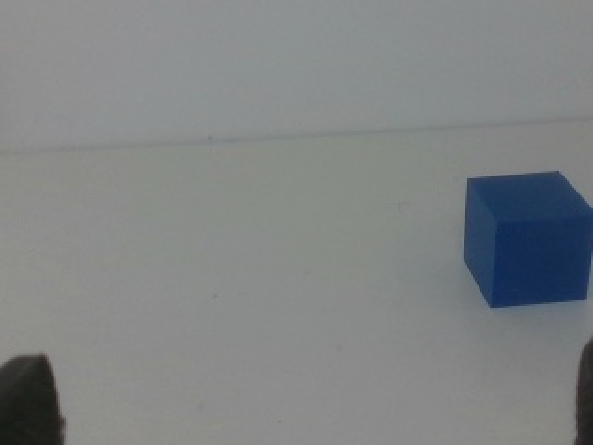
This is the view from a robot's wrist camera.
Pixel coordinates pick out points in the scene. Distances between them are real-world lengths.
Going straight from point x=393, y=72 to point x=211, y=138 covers 14.3 cm.
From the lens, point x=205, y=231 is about 52.3 cm away.
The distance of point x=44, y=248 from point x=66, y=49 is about 15.9 cm.
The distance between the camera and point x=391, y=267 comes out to 47.7 cm.
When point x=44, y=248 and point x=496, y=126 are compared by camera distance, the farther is point x=496, y=126.
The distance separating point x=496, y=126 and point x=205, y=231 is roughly 25.3 cm.
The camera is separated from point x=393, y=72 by 61.5 cm.
